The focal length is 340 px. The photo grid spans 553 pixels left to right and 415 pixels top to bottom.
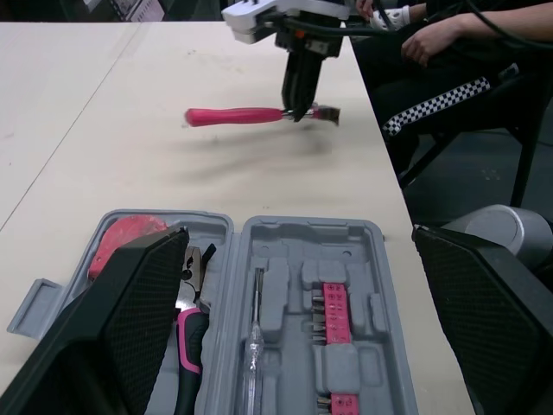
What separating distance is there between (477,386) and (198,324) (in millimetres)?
199

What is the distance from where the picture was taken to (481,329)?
0.228 ft

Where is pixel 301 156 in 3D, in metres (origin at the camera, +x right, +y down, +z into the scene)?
(0.029, -0.058, 0.411)

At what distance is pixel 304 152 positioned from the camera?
1.361ft

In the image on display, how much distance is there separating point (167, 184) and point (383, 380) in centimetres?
28.5

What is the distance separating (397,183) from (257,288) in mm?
206

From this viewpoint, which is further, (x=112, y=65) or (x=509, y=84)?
(x=509, y=84)

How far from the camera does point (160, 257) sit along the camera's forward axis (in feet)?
0.263

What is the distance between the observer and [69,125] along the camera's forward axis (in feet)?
1.506

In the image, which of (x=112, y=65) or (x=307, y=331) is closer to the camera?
(x=307, y=331)

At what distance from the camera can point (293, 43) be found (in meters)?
0.310

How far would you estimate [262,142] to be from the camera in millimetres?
429

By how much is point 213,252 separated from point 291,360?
10.4 cm

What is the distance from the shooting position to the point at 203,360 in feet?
0.738

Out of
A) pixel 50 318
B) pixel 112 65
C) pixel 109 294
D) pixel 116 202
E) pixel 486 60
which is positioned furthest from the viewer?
pixel 486 60

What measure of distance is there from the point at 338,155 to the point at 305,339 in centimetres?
22.9

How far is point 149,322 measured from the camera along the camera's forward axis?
0.072 metres

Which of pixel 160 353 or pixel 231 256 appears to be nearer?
pixel 160 353

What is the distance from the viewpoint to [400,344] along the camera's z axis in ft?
0.766

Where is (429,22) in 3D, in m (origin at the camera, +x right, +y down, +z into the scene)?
(0.407, -0.494, 0.912)

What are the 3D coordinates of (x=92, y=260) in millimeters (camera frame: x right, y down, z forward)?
(-142, 42, 259)

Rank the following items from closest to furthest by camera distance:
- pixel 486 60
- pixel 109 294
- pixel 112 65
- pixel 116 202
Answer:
pixel 109 294
pixel 116 202
pixel 112 65
pixel 486 60

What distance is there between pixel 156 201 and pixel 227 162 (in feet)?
0.309
